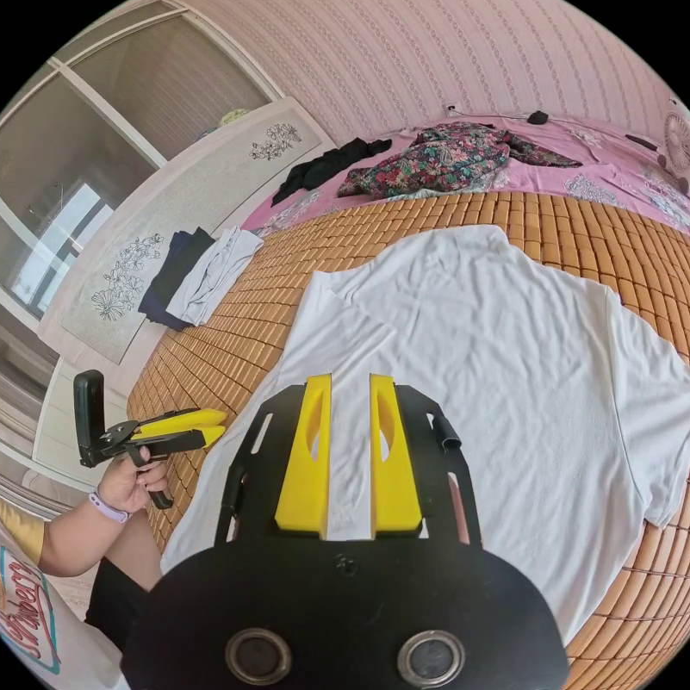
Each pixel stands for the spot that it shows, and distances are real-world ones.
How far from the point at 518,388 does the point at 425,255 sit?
0.205 metres

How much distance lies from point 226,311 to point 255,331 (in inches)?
7.63

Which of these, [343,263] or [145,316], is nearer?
[343,263]

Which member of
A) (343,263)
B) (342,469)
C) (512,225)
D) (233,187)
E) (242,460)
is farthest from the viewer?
(233,187)

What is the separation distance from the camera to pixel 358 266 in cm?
35.0

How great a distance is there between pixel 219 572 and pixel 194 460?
1.169ft

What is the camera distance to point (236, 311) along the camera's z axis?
1.653 feet

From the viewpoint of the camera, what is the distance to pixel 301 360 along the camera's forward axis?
0.963 feet

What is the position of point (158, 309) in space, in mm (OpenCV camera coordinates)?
(-572, -125, 612)

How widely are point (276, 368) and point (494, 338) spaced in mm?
253

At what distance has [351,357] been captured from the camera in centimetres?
26.3

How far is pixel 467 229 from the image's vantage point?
0.267 metres

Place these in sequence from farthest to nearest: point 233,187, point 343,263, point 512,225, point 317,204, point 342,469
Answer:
point 233,187 > point 317,204 > point 343,263 > point 512,225 > point 342,469

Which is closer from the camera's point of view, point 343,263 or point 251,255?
point 343,263

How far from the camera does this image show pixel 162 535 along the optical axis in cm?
24.9

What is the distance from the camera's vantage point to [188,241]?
649 millimetres

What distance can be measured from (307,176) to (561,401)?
1142 mm

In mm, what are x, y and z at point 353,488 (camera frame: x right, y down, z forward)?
(7, 120, 178)

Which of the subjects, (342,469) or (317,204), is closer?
(342,469)

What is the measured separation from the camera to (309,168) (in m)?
0.948

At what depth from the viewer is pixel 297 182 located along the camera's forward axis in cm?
97.5

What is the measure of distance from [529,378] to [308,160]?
1.549 metres

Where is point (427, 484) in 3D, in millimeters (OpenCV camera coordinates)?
(25, 41, 61)
